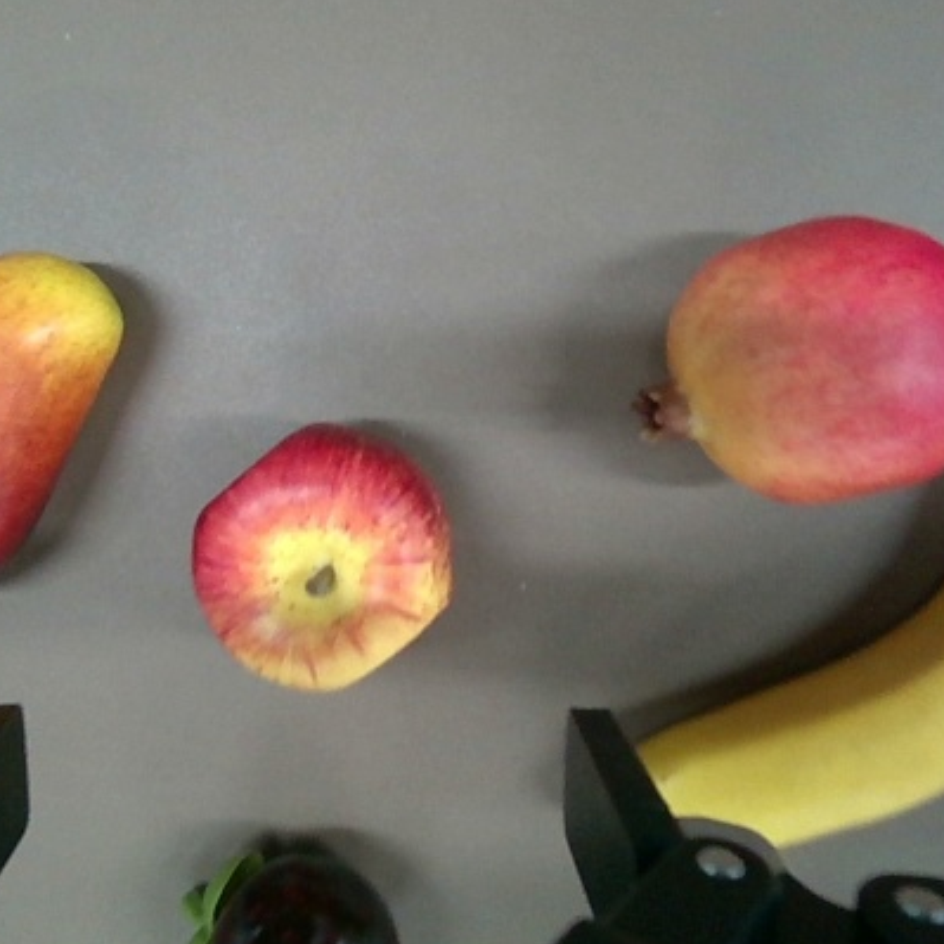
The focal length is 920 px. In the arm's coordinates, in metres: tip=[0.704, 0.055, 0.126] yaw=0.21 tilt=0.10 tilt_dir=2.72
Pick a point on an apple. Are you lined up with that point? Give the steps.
Apple: pixel (322, 554)
Spot straight below the gripper: (335, 652)
Gap right in the image ~ -0.003 m
Gap up in the image ~ 0.025 m
Image right, in the arm's axes = (cos(yaw), sin(yaw)) = (cos(0.21), sin(0.21)) = (0.978, 0.208)
Image up, in the arm's axes = (-sin(yaw), cos(yaw)) = (-0.208, 0.978)
Move = gap right * image right + gap up * image up = -0.003 * (0.978, 0.208) + 0.025 * (-0.208, 0.978) = (-0.008, 0.024) m
Goal = tip + move = (0.704, 0.055) + (-0.008, 0.024) = (0.696, 0.079) m
Length of the move = sqrt((-0.008)**2 + 0.024**2) = 0.025 m
Lined up (within 0.02 m)? 0.025 >= 0.02, so no
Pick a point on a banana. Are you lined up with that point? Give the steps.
Banana: pixel (942, 699)
Spot straight below the gripper: (335, 652)
Gap right in the image ~ 0.162 m
Gap up in the image ~ -0.020 m
Image right, in the arm's axes = (cos(yaw), sin(yaw)) = (cos(0.21), sin(0.21)) = (0.978, 0.208)
Image up, in the arm's axes = (-sin(yaw), cos(yaw)) = (-0.208, 0.978)
Move = gap right * image right + gap up * image up = 0.162 * (0.978, 0.208) + (-0.020) * (-0.208, 0.978) = (0.163, 0.014) m
Goal = tip + move = (0.704, 0.055) + (0.163, 0.014) = (0.867, 0.069) m
Length of the move = sqrt(0.163**2 + 0.014**2) = 0.164 m
Lined up (within 0.02 m)? 0.164 >= 0.02, so no
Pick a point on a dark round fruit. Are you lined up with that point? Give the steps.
Dark round fruit: pixel (306, 912)
Spot straight below the gripper: (335, 652)
Gap right in the image ~ -0.013 m
Gap up in the image ~ -0.083 m
Image right, in the arm's axes = (cos(yaw), sin(yaw)) = (cos(0.21), sin(0.21)) = (0.978, 0.208)
Image up, in the arm's axes = (-sin(yaw), cos(yaw)) = (-0.208, 0.978)
Move = gap right * image right + gap up * image up = -0.013 * (0.978, 0.208) + (-0.083) * (-0.208, 0.978) = (0.005, -0.084) m
Goal = tip + move = (0.704, 0.055) + (0.005, -0.084) = (0.709, -0.029) m
Length of the move = sqrt(0.005**2 + (-0.084)**2) = 0.084 m
Lined up (within 0.02 m)? 0.084 >= 0.02, so no
